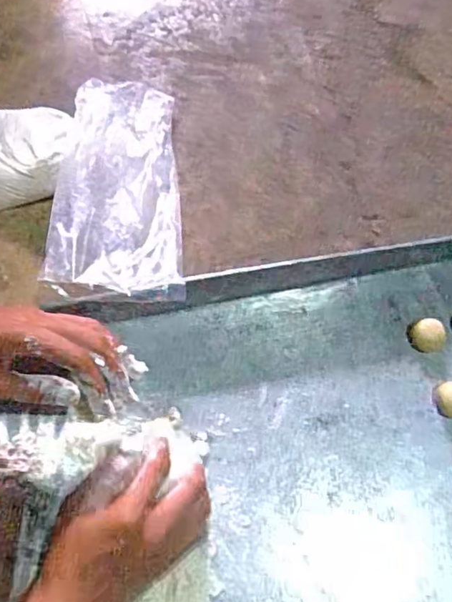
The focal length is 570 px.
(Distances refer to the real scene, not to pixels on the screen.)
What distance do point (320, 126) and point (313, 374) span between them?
26.6cm

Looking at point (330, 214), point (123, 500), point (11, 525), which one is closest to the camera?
point (123, 500)

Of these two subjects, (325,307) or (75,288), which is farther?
(325,307)

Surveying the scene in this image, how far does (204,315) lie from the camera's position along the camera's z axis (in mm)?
515

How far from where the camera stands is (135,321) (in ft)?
1.672

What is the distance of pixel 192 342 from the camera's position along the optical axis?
50.9 centimetres

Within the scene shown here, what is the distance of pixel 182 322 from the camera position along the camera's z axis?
51.3 centimetres

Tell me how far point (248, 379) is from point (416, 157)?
29.1 centimetres

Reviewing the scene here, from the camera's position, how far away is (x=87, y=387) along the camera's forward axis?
38.3cm

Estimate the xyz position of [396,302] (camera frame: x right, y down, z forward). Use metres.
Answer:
(0.154, 0.001, 0.519)

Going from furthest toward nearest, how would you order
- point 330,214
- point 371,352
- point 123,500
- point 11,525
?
point 330,214
point 371,352
point 11,525
point 123,500

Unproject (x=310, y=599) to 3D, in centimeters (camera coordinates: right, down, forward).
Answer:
(6.4, 22.9, 43.3)

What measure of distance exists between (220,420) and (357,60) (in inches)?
16.23

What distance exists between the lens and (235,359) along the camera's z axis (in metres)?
0.507

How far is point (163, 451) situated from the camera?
1.373 feet

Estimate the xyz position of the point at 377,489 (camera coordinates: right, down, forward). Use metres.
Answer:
(0.125, 0.155, 0.468)

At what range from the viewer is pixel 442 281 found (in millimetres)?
514

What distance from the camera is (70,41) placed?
0.620 meters

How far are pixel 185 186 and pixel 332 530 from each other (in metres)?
0.345

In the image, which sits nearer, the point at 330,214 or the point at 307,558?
the point at 307,558

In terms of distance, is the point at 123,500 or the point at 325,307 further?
the point at 325,307

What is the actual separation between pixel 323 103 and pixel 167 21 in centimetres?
20.1

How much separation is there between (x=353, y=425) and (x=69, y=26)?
51.5cm
